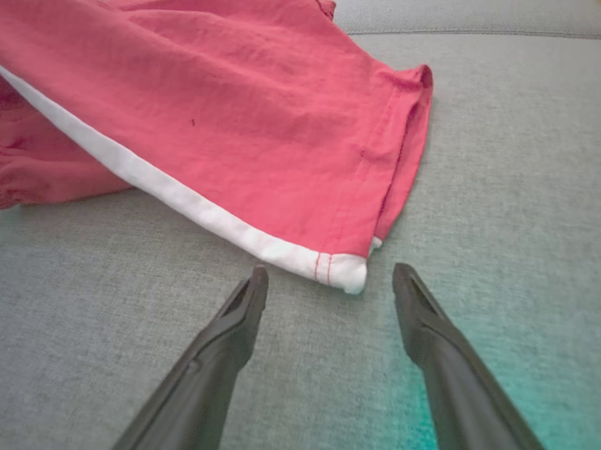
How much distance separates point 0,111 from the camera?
156 millimetres

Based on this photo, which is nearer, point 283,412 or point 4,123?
point 283,412

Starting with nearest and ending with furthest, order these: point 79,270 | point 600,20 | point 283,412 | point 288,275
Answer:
point 283,412, point 288,275, point 79,270, point 600,20

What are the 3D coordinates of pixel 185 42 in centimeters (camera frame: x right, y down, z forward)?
(-5.8, -9.2, 16.6)

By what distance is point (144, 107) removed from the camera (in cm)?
14.8

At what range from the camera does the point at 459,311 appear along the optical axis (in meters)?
0.103

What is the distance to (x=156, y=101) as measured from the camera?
0.149 metres

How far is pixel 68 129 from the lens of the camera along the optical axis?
135 mm

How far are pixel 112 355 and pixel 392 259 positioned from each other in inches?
4.48

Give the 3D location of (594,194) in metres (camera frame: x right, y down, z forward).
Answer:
(0.130, -0.014, 0.125)

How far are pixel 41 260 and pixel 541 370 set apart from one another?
0.697 feet

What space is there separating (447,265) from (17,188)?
0.644ft

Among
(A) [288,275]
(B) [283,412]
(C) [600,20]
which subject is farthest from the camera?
(C) [600,20]

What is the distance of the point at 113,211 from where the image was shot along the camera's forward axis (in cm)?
16.6

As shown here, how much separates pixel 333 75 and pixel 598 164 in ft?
0.460

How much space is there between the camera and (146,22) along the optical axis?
16.4 centimetres

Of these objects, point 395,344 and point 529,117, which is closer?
point 395,344

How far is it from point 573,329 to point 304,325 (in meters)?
0.091

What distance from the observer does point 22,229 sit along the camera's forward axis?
0.560 ft

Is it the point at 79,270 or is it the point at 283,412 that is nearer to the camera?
the point at 283,412

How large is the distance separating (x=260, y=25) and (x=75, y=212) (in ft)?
0.485

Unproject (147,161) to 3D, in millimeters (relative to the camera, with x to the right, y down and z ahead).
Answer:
(-62, -26, 133)

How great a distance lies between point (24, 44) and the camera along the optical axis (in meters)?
0.144
